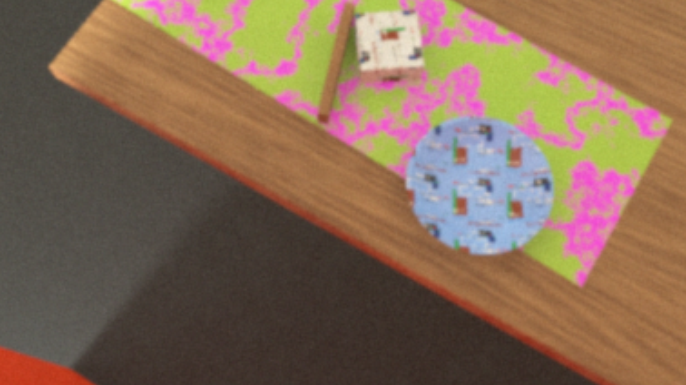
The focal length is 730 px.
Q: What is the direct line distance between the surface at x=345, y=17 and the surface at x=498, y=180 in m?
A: 0.24
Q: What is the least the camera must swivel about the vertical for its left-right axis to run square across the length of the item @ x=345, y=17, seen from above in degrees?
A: 8
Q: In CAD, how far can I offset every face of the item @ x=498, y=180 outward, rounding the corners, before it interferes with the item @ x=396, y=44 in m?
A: 0.06
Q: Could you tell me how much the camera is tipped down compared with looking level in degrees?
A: 71
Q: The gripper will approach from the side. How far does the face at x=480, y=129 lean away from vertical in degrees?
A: 58
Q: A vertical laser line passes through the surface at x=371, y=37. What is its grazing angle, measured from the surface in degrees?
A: 90
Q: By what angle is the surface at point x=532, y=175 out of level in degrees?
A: 32
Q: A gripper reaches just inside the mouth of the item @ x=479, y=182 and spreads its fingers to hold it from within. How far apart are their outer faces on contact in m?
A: 0.14
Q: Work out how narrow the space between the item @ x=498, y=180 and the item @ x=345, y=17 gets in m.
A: 0.10
